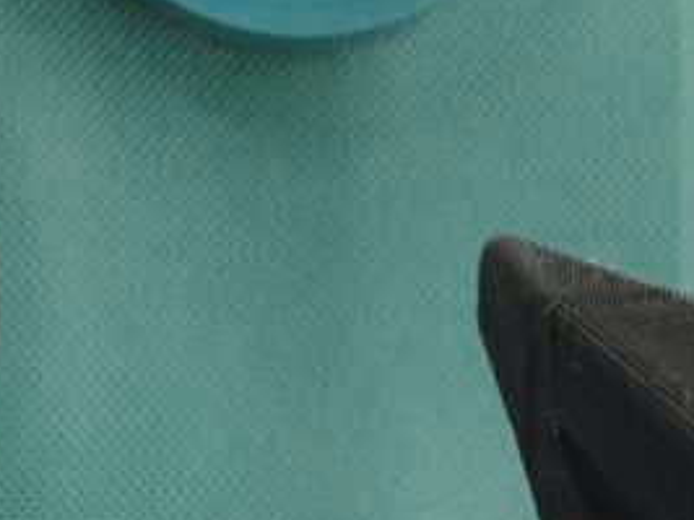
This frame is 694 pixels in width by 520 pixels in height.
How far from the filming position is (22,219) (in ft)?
0.75

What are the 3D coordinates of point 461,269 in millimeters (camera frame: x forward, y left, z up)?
(238, -16, -1)

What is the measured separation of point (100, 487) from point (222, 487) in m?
0.02

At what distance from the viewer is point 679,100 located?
9.55 inches

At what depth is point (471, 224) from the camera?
238 mm

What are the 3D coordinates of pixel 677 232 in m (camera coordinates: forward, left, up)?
(0.242, -0.047, 0.004)

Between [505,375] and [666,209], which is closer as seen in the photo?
[505,375]

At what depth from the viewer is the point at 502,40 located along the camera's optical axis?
239mm

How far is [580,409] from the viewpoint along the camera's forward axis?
5.42 inches

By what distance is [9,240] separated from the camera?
0.751 ft

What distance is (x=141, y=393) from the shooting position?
23.1 cm

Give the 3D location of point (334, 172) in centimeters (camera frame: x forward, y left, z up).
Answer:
(23.5, 0.2, 1.2)

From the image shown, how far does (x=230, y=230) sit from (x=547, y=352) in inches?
3.73

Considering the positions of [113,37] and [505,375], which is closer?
[505,375]

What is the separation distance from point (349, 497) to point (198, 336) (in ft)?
0.10

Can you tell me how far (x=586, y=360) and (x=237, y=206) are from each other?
0.11 meters

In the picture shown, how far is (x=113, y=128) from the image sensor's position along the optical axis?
231mm

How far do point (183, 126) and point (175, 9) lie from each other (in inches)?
0.80

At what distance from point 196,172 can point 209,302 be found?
18 mm

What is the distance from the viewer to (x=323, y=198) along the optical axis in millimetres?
235

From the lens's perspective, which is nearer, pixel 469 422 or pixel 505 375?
pixel 505 375
